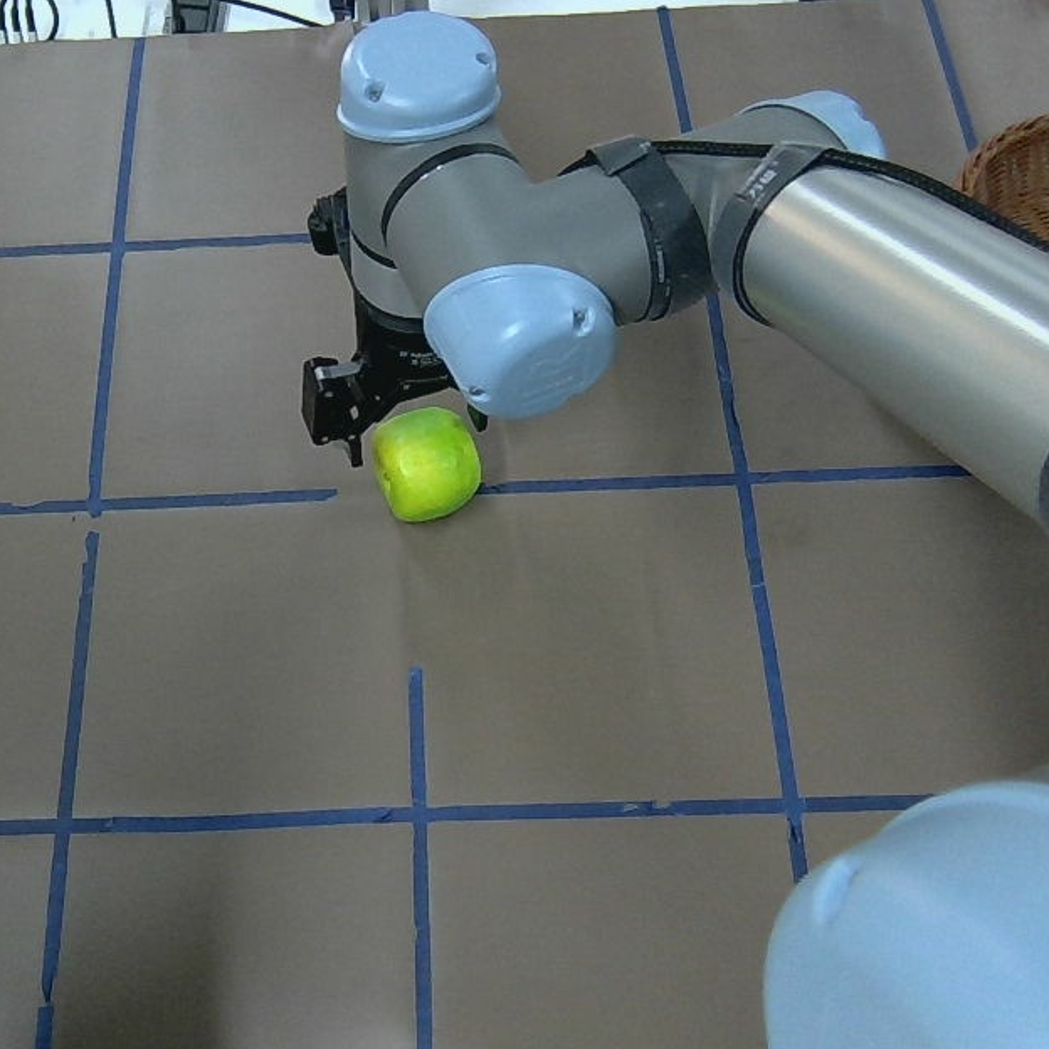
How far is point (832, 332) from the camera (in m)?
0.45
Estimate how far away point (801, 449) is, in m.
0.88
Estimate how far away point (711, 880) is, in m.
0.76
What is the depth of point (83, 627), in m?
0.86
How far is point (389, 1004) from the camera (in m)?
0.74
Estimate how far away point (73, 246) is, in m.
0.99
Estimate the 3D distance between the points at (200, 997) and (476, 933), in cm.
18.0
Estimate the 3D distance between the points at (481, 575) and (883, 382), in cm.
45.0
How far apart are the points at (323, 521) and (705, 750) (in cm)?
31.5
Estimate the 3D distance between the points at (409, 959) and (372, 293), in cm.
41.7
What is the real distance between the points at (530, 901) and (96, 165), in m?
0.71
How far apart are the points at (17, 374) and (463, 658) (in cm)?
42.8
